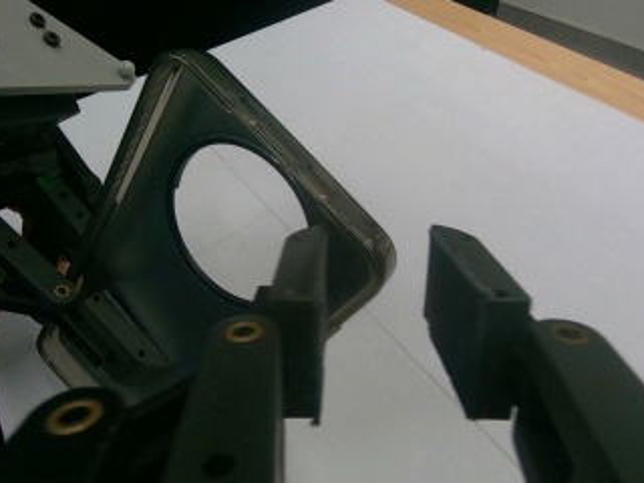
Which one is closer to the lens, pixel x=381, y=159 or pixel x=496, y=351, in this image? Out of pixel x=381, y=159 and pixel x=496, y=351, closest to the camera is pixel x=496, y=351.
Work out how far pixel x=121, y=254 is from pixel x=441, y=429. A string stretched from pixel x=121, y=254 to pixel x=441, y=429 would measure 17.5 centimeters.
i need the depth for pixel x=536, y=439 In camera coordinates, pixel x=536, y=439 has a depth of 6.4 centimeters.
